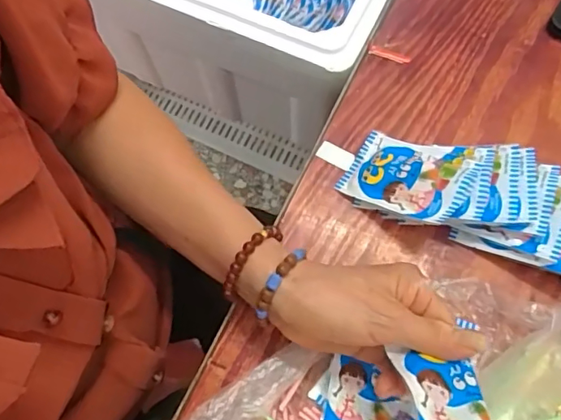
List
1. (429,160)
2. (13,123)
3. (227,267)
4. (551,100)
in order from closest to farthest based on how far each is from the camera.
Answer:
(13,123) < (227,267) < (429,160) < (551,100)

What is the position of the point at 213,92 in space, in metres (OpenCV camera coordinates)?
(-0.084, -0.150, 0.629)

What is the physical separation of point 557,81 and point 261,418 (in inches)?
15.53

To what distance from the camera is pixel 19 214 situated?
234mm

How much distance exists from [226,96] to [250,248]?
349 mm

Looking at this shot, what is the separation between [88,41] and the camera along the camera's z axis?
0.333 metres

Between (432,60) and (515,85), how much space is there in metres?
0.079

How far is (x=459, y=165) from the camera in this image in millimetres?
394

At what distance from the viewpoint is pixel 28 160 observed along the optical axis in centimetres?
22.9

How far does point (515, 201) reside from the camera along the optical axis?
391 millimetres

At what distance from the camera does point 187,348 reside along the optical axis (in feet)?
2.232

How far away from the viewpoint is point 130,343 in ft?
1.385

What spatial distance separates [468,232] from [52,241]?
311 mm

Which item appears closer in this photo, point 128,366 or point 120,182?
point 120,182

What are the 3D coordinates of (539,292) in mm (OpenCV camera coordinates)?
(204, 64, 403)

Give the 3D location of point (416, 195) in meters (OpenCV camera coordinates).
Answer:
(0.107, -0.012, 0.397)

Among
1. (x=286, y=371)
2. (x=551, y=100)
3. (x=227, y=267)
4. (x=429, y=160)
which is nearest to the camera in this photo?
(x=227, y=267)

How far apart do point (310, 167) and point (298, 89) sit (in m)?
0.129

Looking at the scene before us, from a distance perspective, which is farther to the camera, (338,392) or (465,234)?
(465,234)

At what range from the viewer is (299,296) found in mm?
312

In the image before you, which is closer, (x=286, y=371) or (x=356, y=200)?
(x=286, y=371)

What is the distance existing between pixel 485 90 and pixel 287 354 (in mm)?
295

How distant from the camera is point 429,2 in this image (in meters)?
0.502
